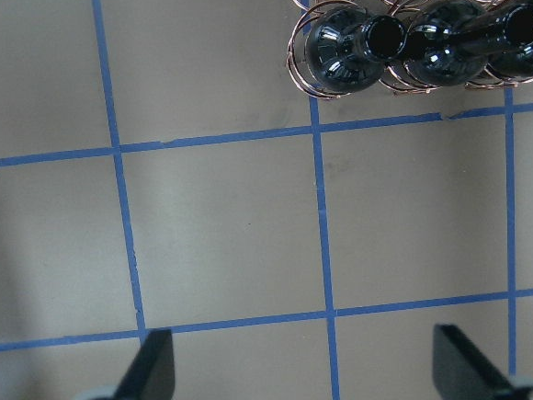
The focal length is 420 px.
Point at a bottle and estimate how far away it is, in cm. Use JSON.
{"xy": [361, 43], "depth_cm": 26.5}
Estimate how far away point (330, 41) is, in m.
0.338
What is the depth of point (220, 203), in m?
0.528
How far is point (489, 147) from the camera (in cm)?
52.2
